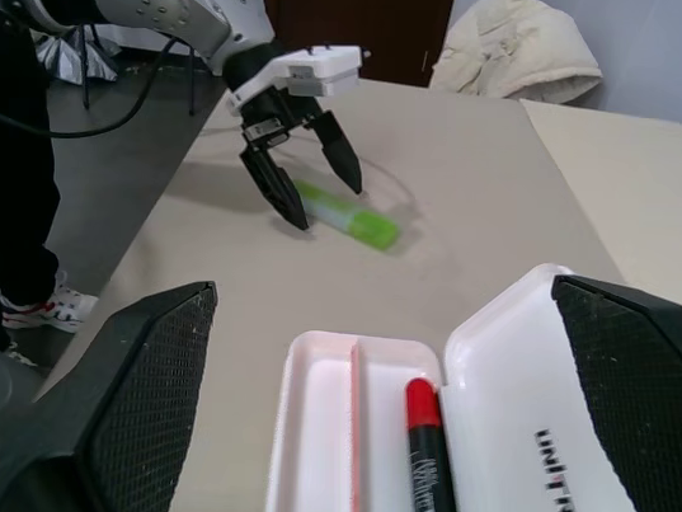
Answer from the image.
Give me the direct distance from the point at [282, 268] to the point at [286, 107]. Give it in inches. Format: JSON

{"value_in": 4.8}

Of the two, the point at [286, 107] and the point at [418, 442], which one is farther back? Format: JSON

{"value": "point at [286, 107]"}

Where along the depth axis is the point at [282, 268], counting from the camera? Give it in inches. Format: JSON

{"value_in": 14.3}

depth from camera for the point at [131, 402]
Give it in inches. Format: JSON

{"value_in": 2.6}

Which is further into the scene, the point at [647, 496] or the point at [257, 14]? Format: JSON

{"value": "point at [257, 14]"}

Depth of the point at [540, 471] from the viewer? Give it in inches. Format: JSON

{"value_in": 8.2}

